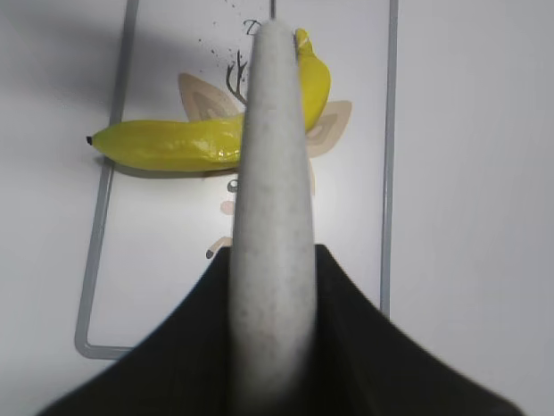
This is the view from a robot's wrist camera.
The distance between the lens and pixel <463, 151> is 36.9 cm.
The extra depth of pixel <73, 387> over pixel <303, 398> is 21.3 cm.
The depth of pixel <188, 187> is 32.6 cm.
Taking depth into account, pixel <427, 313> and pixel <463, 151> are 13.8 cm apart.
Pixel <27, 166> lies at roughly 31.4 cm from the camera.
